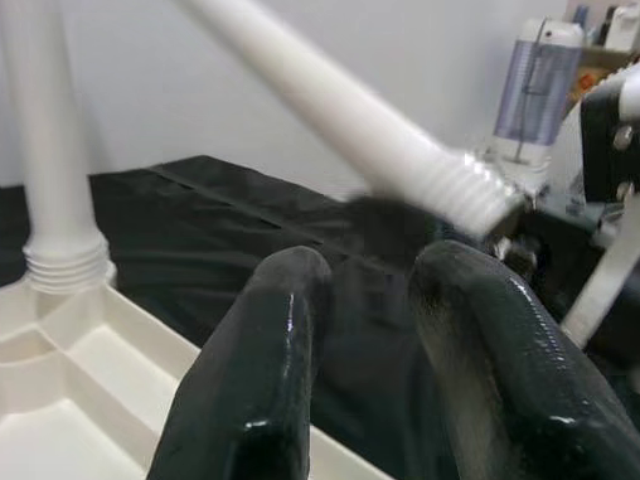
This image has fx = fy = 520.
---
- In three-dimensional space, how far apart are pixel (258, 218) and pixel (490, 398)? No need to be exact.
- About 22in apart.
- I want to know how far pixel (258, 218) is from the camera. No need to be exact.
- Approximately 24in.
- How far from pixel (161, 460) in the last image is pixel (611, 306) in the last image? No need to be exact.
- Around 7in, point to point.
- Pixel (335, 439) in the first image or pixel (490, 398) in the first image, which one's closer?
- Closer: pixel (490, 398) in the first image
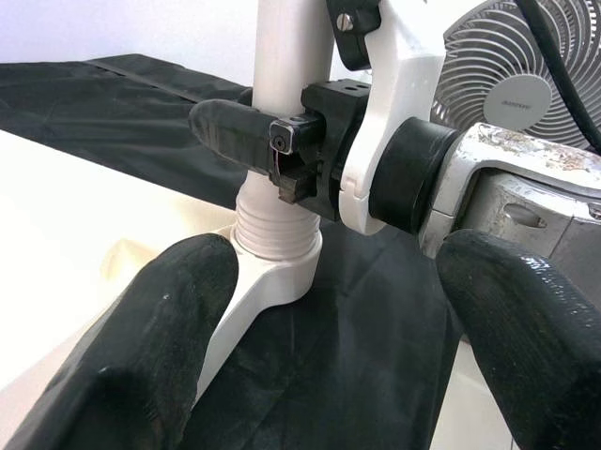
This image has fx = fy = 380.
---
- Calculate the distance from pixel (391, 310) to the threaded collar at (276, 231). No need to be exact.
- About 4in.
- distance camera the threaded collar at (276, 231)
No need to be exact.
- That's 9in.
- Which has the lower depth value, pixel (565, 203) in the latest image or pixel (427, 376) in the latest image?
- Pixel (565, 203) in the latest image is closest.
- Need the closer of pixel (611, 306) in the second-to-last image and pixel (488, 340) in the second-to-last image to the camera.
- Pretty sure it's pixel (488, 340) in the second-to-last image.
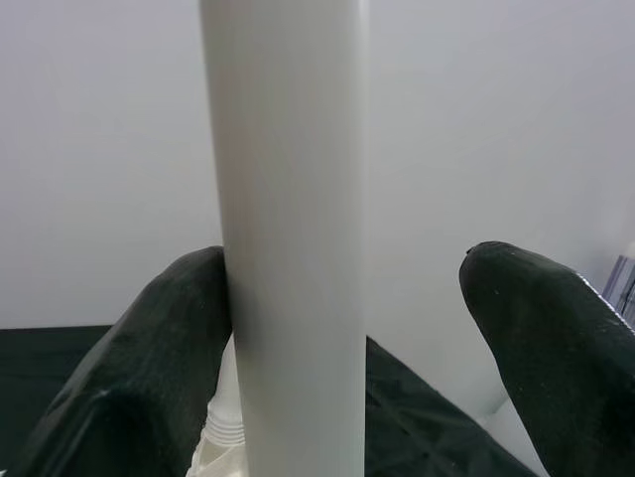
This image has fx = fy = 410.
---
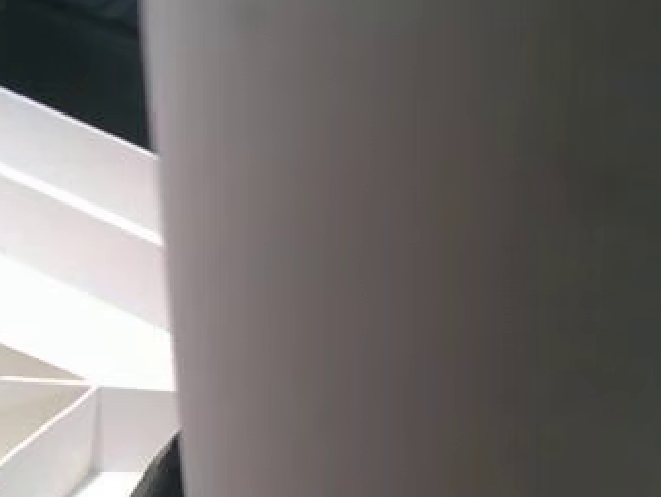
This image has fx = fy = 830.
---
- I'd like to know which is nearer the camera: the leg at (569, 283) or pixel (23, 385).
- The leg at (569, 283), I think.
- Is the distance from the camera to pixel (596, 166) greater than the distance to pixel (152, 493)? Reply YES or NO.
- NO
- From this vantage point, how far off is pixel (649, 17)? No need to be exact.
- The depth is 2in.
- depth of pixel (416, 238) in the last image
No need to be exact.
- I'd estimate 2in.
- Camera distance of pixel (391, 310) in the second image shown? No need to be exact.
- Pixel (391, 310) in the second image shown sits about 11in away.
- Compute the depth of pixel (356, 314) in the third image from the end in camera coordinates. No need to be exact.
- Maybe 10in.
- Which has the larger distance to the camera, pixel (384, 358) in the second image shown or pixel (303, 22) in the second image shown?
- It's pixel (384, 358) in the second image shown.
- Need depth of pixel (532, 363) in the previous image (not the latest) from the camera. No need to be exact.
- Maybe 3in.
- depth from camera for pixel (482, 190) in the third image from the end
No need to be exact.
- 5in or so.
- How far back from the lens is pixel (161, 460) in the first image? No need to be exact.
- Looks like 2in.
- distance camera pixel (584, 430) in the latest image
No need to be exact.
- That's 2in.
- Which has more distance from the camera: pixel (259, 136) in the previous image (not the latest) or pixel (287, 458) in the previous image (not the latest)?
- Pixel (287, 458) in the previous image (not the latest) is further away.
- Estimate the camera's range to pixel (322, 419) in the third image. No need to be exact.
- Approximately 4in.
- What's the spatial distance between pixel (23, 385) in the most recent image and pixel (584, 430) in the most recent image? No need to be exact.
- Close to 7in.
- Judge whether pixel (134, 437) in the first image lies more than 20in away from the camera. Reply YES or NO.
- NO
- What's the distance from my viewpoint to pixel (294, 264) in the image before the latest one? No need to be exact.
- It's roughly 3in from the lens.
